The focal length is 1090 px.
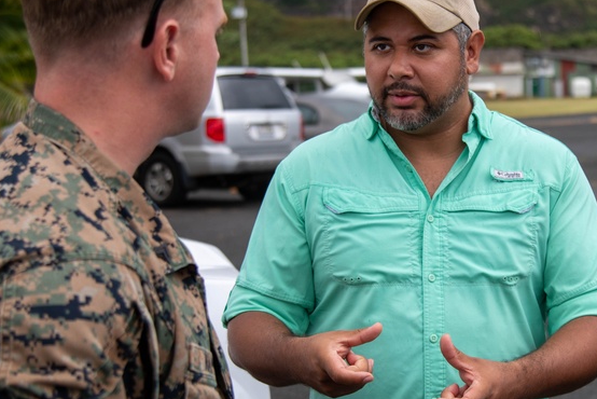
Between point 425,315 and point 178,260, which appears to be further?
point 425,315

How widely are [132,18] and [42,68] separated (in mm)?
151

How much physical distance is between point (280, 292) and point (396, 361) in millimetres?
333

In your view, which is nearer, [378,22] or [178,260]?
[178,260]

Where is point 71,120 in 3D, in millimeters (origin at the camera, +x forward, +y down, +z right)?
(1525, -109, -312)

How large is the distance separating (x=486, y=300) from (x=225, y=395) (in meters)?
0.99

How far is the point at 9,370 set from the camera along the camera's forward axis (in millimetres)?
1278

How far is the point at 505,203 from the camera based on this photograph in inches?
98.4

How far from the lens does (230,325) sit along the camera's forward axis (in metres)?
2.62

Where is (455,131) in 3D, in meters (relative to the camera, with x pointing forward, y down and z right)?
(2.66, -0.17, 0.38)

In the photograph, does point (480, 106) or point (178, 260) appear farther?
point (480, 106)

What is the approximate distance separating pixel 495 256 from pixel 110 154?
1.18 metres

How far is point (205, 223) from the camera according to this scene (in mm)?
12821

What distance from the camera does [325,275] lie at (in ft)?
8.36

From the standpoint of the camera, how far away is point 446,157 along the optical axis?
265 cm

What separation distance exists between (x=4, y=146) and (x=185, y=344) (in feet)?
1.19

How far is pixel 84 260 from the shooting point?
1351 mm

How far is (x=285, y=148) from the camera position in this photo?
14.8 meters

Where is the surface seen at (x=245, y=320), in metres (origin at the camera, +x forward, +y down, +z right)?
(2.58, 0.29, -0.13)

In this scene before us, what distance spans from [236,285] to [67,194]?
1.27 m

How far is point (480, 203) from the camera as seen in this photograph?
8.23ft
